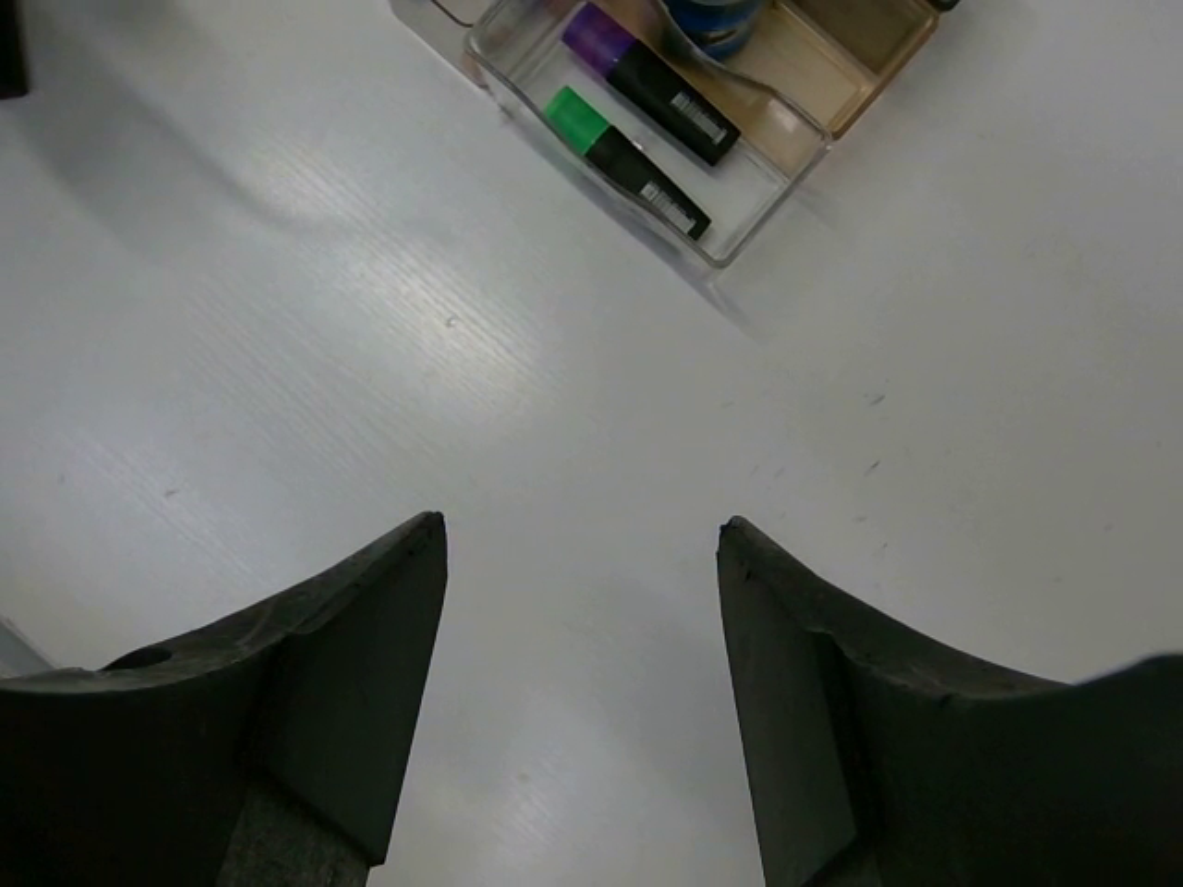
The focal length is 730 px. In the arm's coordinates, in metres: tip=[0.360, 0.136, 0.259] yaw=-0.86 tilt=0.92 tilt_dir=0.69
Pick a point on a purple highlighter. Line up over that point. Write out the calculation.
Purple highlighter: pixel (610, 50)
Spot straight below the gripper: (584, 493)
Offset right in the image ≈ 0.012 m
Offset up in the image ≈ 0.230 m
Image right, in the arm's axes = (cos(yaw), sin(yaw)) = (cos(-0.86), sin(-0.86)) = (0.652, -0.758)
Image up, in the arm's axes = (-sin(yaw), cos(yaw)) = (0.758, 0.652)
Move = offset right * image right + offset up * image up = 0.012 * (0.652, -0.758) + 0.230 * (0.758, 0.652) = (0.182, 0.141) m
Goal = tip + move = (0.360, 0.136) + (0.182, 0.141) = (0.542, 0.277) m
Distance to move = sqrt(0.182^2 + 0.141^2) = 0.230 m
Lined up before the move (within 0.02 m)? 0.230 >= 0.02, so no
